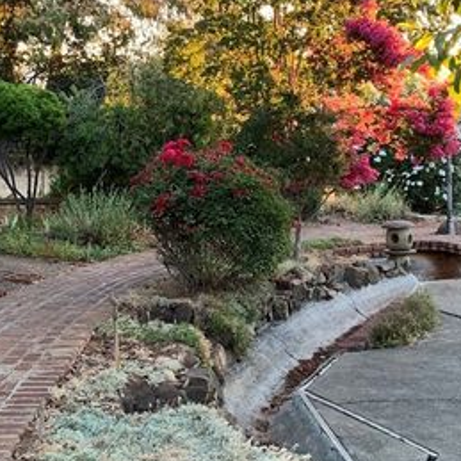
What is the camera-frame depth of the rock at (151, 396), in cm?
471.9
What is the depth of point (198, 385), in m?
4.930
